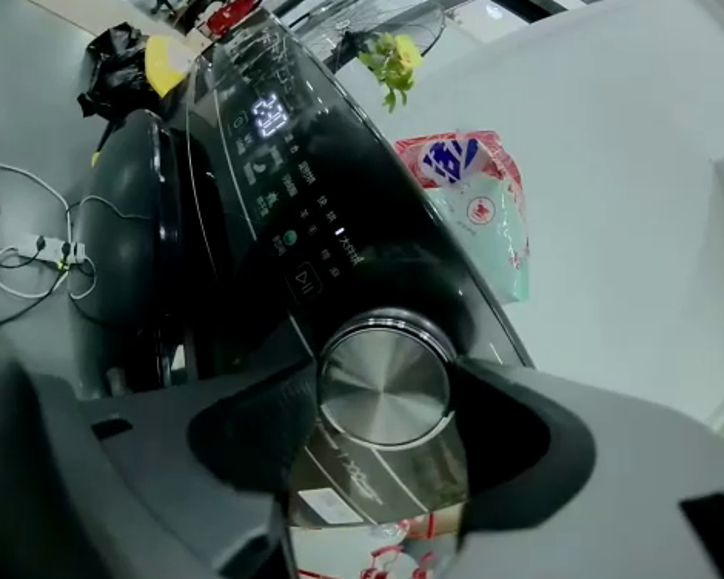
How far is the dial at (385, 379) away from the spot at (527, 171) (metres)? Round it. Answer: 0.98
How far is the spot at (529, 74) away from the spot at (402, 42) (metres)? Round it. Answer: 0.98
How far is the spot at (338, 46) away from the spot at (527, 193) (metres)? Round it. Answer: 0.95
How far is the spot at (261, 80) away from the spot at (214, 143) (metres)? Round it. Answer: 0.06
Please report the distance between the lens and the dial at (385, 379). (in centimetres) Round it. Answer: 10
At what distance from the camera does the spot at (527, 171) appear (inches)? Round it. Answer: 27
